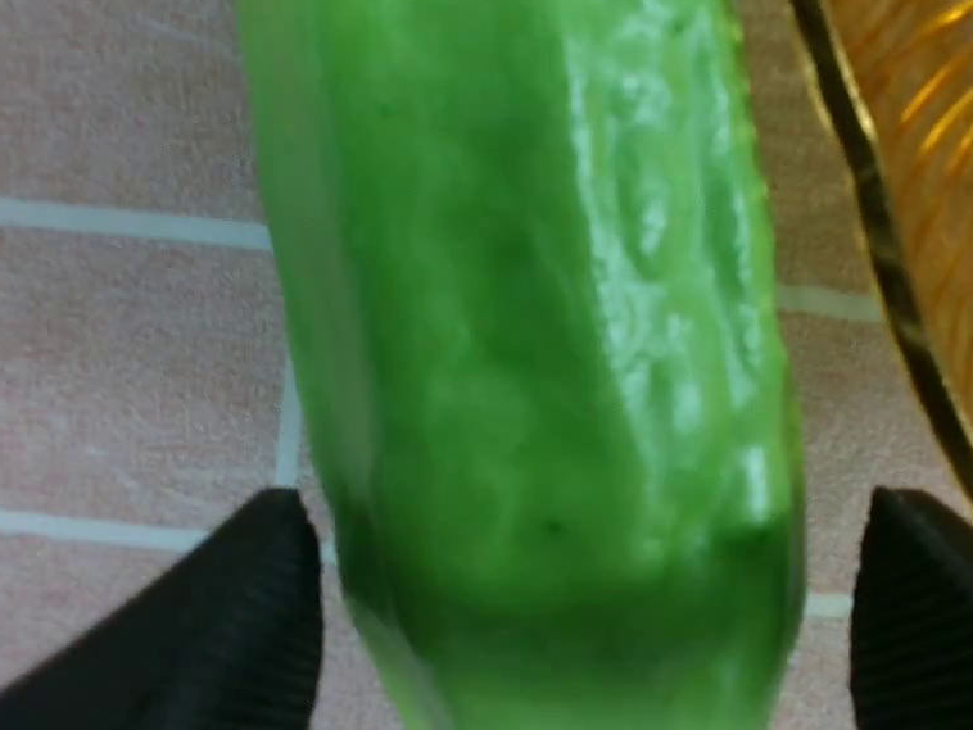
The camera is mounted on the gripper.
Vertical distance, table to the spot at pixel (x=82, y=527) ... 0.0 cm
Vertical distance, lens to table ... 14.9 cm
